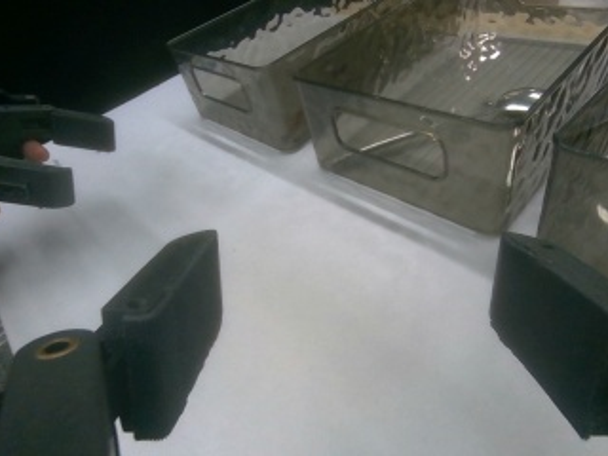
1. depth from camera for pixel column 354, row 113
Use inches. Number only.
10
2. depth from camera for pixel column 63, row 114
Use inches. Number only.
11
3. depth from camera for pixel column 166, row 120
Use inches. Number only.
18
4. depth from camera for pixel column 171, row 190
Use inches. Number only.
14
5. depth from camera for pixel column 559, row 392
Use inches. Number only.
3
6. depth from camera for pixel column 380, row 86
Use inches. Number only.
14
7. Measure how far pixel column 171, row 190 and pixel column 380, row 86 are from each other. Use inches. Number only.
8
